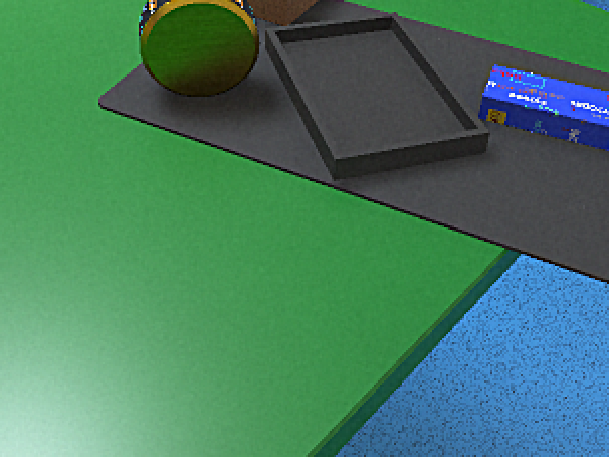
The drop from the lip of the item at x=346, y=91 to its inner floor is 1.2 centimetres.
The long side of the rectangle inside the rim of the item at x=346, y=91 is 16.0 centimetres.
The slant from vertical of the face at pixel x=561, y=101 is 89°.
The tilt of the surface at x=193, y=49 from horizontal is 90°.
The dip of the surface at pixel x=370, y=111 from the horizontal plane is 0°.
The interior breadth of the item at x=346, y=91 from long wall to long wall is 10.3 centimetres.
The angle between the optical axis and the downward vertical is 46°.
